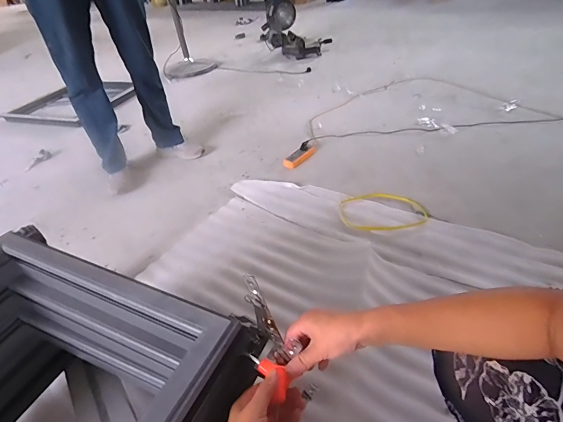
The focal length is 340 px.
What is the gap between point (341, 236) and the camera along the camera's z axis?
1205 mm

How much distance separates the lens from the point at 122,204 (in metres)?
1.50

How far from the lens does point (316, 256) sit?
1.14m

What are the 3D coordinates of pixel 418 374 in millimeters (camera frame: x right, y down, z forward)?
(313, 375, 788)

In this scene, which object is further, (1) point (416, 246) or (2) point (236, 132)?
(2) point (236, 132)

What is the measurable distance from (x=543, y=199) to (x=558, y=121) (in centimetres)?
83.7

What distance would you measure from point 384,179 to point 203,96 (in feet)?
5.76

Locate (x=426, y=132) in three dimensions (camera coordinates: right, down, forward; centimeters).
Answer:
(75.4, -41.0, 179.1)

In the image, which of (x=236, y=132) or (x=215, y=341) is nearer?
(x=215, y=341)

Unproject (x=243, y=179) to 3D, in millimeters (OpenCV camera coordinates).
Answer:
(-179, -146, 1601)

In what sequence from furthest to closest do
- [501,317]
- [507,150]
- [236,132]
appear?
1. [236,132]
2. [507,150]
3. [501,317]

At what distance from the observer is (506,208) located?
122.5 centimetres

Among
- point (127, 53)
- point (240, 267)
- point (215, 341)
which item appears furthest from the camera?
point (127, 53)

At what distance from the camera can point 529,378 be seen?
402 mm

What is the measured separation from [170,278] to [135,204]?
0.52m

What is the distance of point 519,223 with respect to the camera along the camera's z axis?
1180 mm

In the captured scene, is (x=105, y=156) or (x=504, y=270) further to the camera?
(x=105, y=156)

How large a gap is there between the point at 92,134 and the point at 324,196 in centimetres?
102.9

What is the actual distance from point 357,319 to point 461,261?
0.80m

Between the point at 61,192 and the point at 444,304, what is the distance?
1.75 metres

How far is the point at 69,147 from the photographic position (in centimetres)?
200.3

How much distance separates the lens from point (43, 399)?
82.1 cm

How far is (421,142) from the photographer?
1.73m
